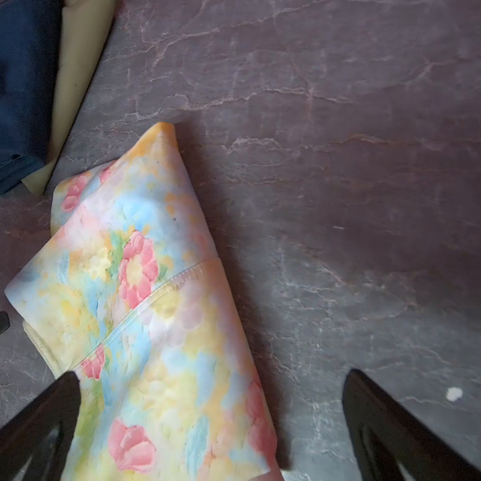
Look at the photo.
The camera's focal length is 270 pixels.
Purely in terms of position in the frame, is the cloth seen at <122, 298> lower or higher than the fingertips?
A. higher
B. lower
A
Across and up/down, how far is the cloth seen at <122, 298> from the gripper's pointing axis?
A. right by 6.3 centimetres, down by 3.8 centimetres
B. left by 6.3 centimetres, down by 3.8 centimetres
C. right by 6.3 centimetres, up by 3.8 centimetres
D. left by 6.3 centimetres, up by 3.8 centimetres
B
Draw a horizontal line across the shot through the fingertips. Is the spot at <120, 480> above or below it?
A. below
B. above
A
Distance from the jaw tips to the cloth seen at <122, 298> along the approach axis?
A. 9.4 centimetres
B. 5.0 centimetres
A
